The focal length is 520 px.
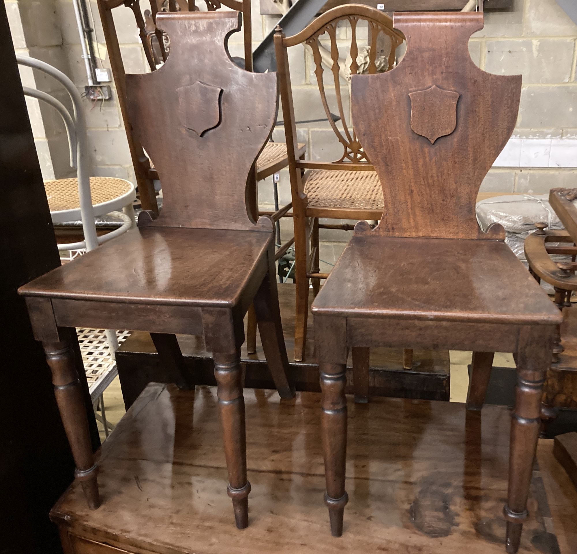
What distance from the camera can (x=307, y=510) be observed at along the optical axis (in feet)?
3.75

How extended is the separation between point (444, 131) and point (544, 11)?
6.44 feet

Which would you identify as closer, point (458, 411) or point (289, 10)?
point (458, 411)

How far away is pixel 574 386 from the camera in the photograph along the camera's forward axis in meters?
1.35

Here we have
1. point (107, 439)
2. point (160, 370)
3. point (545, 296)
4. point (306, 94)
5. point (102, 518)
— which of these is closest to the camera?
point (545, 296)

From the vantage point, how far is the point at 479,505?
1.13m

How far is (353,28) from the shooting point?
1453 mm

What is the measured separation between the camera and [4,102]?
1.05m

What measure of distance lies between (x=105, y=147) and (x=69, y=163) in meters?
0.24

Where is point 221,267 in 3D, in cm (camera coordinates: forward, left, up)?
(108, 14, 2)

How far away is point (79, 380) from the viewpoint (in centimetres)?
107

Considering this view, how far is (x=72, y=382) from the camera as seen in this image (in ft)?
3.45

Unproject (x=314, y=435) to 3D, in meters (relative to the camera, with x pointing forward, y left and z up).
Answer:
(1.37, -0.07, -0.42)

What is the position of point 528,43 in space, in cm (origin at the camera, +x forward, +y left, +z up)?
(268, -124, 121)

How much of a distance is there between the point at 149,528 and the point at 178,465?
19cm

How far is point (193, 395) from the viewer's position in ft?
5.16

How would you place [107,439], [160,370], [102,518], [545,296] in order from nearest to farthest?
[545,296], [102,518], [107,439], [160,370]

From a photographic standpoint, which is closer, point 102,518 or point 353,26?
point 102,518

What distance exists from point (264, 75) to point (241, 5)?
559 millimetres

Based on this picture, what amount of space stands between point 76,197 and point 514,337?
1522 millimetres

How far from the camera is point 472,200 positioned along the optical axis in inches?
48.5

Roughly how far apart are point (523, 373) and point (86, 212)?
1.18 meters

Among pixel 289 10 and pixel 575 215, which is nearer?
pixel 575 215
